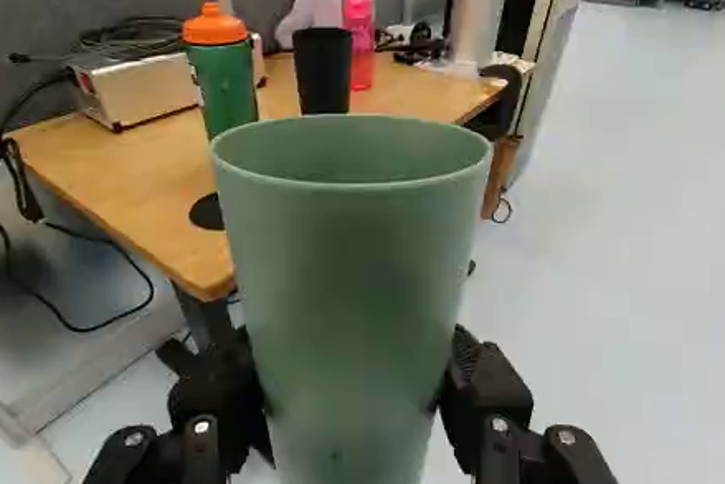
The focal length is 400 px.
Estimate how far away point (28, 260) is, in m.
0.800
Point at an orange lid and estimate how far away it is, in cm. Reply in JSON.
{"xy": [215, 27], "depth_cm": 40.2}
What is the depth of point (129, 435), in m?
0.120
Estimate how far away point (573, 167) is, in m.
1.945
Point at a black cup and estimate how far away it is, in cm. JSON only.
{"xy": [322, 48], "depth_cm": 52.2}
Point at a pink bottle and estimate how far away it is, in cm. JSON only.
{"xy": [359, 7], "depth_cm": 74.0}
